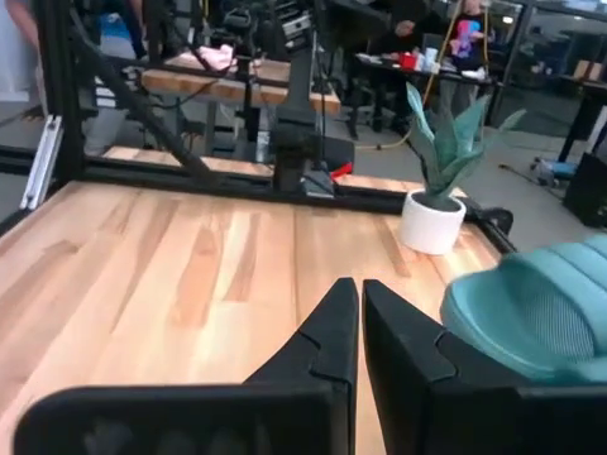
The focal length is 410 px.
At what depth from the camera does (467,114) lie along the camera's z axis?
0.60 meters

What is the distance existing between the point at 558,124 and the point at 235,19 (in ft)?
15.51

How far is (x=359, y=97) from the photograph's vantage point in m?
4.57

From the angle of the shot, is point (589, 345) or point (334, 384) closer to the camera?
point (334, 384)

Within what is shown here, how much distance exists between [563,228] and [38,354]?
344.9 centimetres

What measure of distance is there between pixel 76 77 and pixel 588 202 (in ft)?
11.74

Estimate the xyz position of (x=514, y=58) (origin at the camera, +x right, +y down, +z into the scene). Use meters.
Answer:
(2.417, -1.937, 4.538)

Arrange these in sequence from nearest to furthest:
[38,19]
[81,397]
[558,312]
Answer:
[81,397] → [558,312] → [38,19]

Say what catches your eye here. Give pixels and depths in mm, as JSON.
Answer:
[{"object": "white pot", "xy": [439, 190], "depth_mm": 619}]

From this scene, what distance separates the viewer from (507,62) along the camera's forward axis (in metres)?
4.55

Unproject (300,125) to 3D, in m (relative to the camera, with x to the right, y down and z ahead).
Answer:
(-0.004, -0.166, 0.673)

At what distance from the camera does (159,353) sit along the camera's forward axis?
1.328 ft

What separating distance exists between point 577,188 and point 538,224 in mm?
604

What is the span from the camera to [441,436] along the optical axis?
0.06 m

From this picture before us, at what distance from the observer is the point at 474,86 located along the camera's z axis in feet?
14.33

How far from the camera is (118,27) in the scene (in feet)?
5.92

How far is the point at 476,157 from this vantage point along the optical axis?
580 millimetres

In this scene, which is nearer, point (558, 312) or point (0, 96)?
point (558, 312)
